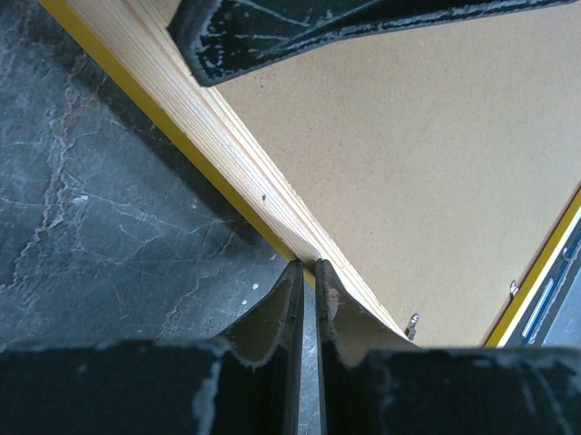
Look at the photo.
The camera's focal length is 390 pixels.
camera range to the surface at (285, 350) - 7cm
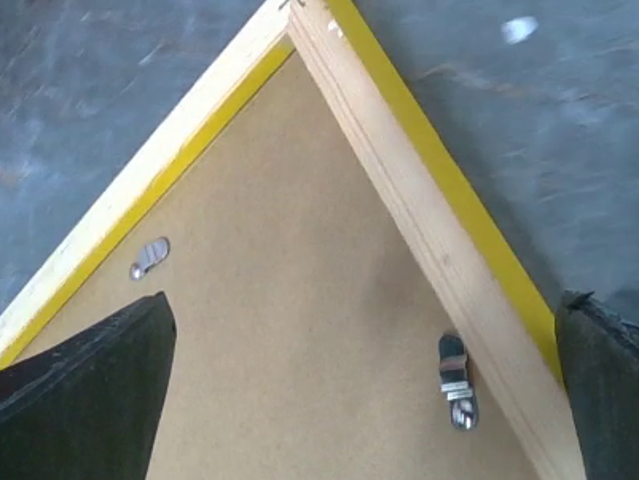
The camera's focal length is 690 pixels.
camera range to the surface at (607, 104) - 16cm
